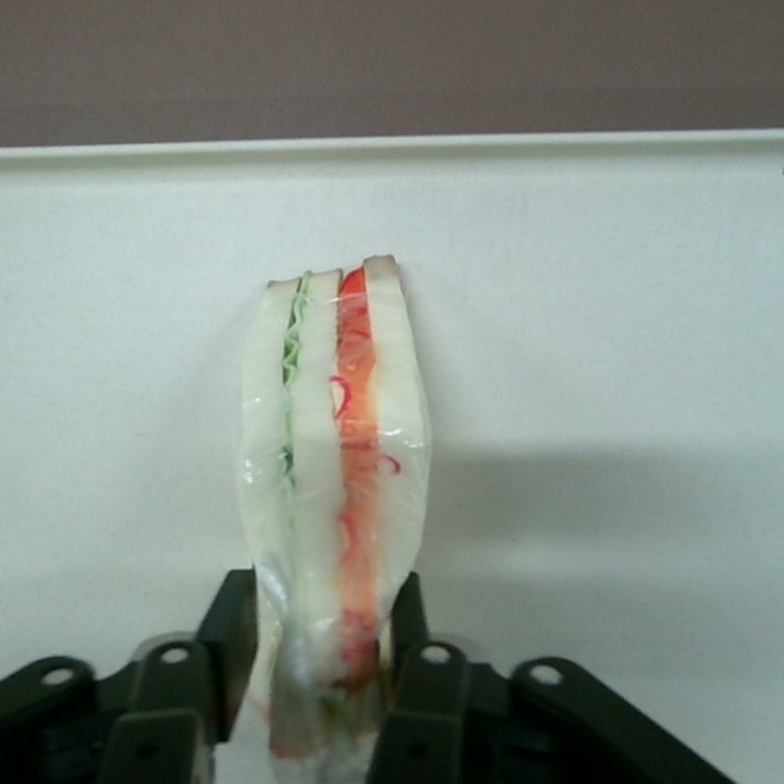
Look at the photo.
Estimate the sideways and vertical offset of the tray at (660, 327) from the gripper's line of sight.

You point straight at the tray after moving 11.3 centimetres right and 6.7 centimetres up.

How much left-right adjustment before the fingers are lined up with the sandwich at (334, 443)?

The sideways correction needed to align the end effector with the sandwich is 0.3 centimetres right.

Along the tool's pointing axis, how far past the tip is the tray?

The along-axis distance from the fingertips to the tray works out to 6.8 centimetres.

